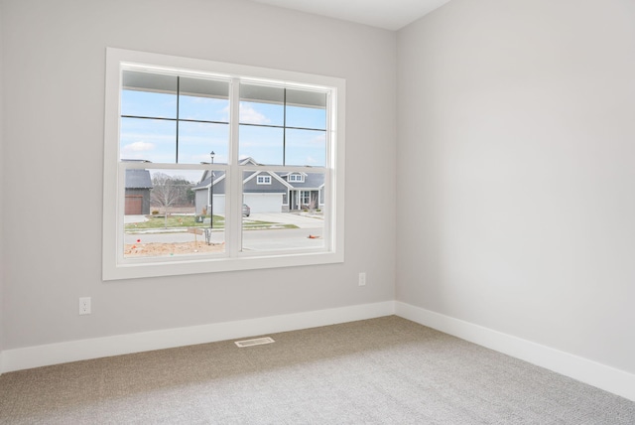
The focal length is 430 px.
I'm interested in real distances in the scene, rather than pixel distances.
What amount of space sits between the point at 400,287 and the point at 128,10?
3436 millimetres

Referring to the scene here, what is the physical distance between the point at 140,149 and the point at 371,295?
2.54 m

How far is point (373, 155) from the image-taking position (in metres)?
4.36

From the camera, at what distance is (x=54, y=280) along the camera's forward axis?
10.1 ft

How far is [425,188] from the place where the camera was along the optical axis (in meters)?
4.13

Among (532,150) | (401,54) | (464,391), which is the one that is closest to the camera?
(464,391)

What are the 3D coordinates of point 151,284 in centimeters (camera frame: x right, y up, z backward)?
(-130, -56, -340)

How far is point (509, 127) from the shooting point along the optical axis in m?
3.31

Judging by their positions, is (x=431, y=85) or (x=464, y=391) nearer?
(x=464, y=391)

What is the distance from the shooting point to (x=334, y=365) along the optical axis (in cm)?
309

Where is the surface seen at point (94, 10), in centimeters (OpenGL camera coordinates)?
(-163, 148, -317)

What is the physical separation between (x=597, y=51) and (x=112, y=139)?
11.0 ft

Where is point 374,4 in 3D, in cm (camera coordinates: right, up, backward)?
(50, 183, -381)

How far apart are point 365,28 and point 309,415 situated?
139 inches

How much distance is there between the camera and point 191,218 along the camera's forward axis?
11.9 feet

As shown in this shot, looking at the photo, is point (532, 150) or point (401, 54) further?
point (401, 54)

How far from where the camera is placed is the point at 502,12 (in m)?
3.35

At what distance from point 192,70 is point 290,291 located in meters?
2.07

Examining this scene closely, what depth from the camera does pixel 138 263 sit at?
343 cm

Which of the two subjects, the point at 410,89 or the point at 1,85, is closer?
the point at 1,85

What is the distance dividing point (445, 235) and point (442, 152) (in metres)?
0.76

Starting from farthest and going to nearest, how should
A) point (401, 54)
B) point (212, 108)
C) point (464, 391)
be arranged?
point (401, 54) → point (212, 108) → point (464, 391)

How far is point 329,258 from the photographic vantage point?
4125mm
